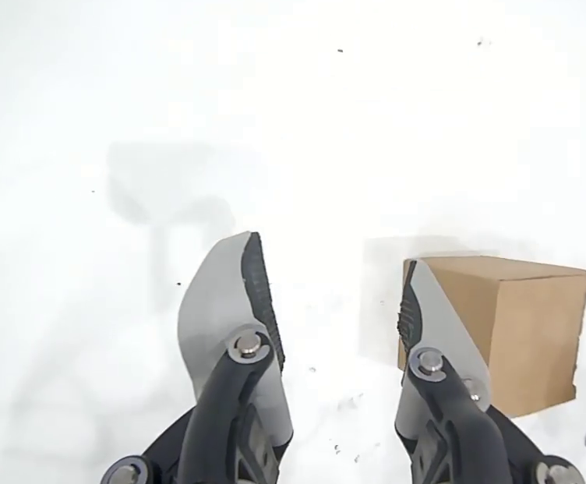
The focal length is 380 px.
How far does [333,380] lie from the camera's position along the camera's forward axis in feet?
0.777

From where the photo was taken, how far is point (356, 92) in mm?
221

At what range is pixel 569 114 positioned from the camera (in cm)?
28.9

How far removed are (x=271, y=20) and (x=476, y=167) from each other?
0.165 m

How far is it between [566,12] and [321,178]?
25.7 centimetres

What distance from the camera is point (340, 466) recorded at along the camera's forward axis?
0.811 ft

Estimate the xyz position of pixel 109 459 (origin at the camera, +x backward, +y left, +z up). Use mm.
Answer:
(-196, 97, -114)

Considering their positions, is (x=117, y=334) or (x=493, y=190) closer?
(x=117, y=334)

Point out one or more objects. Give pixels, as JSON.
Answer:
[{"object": "carton", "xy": [510, 336]}]

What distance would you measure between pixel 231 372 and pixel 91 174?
5.40 inches

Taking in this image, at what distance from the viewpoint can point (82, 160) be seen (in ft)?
0.581

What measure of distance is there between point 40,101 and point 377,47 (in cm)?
17.3

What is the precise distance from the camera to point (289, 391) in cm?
22.7

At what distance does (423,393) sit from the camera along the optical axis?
7.8cm

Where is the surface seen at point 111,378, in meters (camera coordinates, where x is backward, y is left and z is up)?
(-0.192, 0.091, -0.068)

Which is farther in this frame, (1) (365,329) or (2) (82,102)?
(1) (365,329)

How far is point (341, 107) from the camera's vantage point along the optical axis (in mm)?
218

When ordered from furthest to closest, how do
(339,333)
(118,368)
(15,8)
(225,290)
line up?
(339,333) → (118,368) → (15,8) → (225,290)
